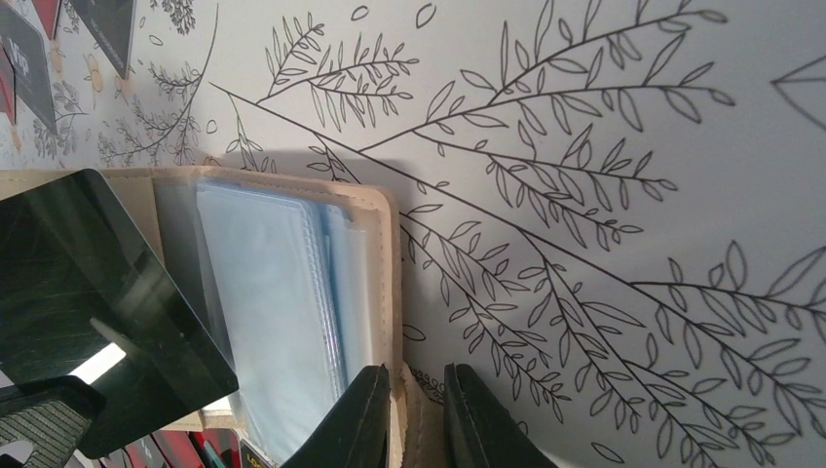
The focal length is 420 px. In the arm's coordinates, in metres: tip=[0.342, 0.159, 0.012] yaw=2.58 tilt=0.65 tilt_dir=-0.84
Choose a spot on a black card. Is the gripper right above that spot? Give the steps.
Black card: pixel (97, 302)
Spot straight below the gripper: (437, 375)
Gap right in the image ≈ -0.101 m
Gap up in the image ≈ 0.007 m
Image right, in the arm's axes = (cos(yaw), sin(yaw)) = (cos(2.58), sin(2.58)) = (-0.846, 0.533)
Image up, in the arm's axes = (-sin(yaw), cos(yaw)) = (-0.533, -0.846)
Move = gap right × image right + gap up × image up = -0.101 × (-0.846, 0.533) + 0.007 × (-0.533, -0.846) = (0.082, -0.060) m
Target = tip + move = (0.342, 0.159) + (0.082, -0.060) = (0.424, 0.099) m
Distance to move = √(0.082² + (-0.060)²) = 0.102 m
Lined up (within 0.02 m)? 0.102 ≥ 0.02, so no
